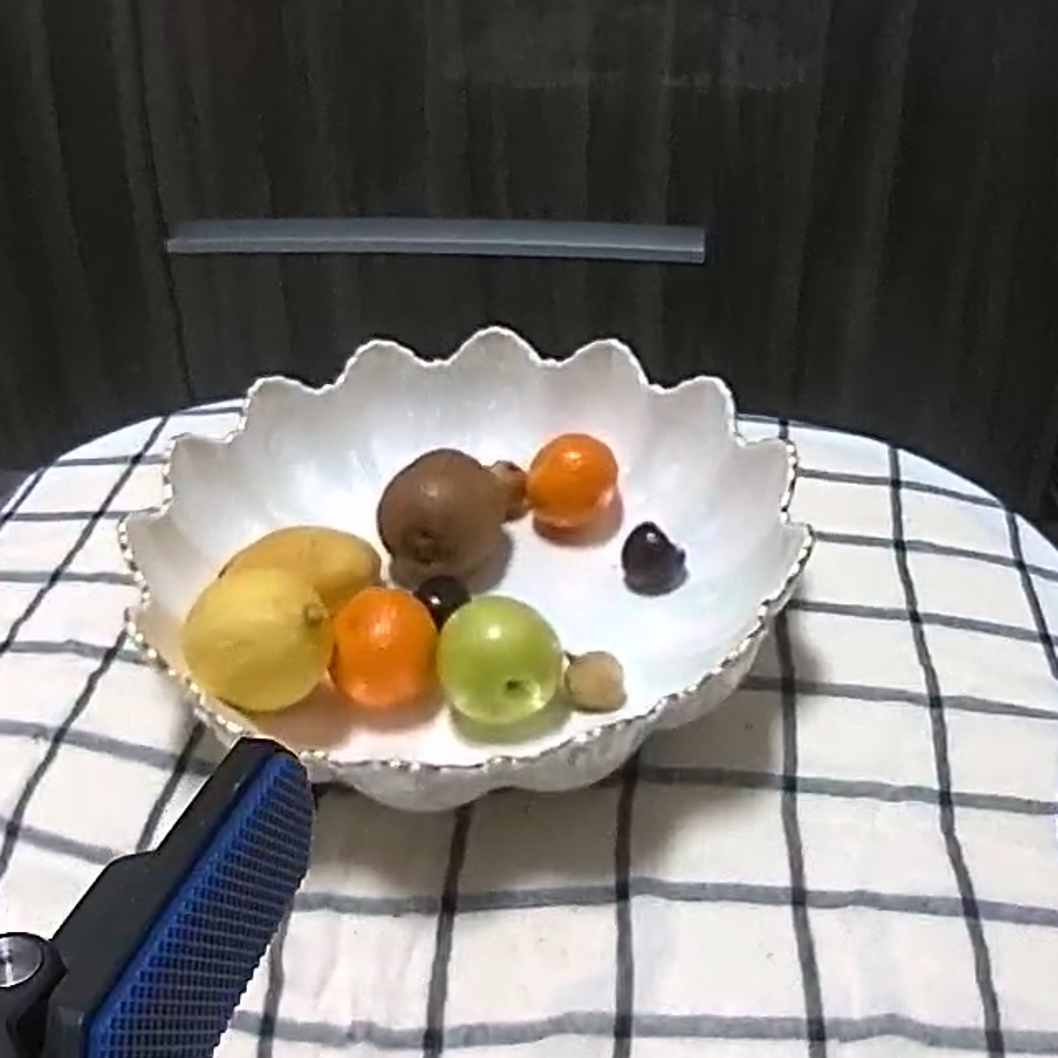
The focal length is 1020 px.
To bring the white scalloped bowl located at <305, 451> to the horizontal middle of the image, push it to the right.
Going from the kiwi located at <442, 504> to the white scalloped bowl located at <305, 451> in camera left/right, up/down and forward/back terms: 8.4 cm left, 2.4 cm up and 5.3 cm forward.
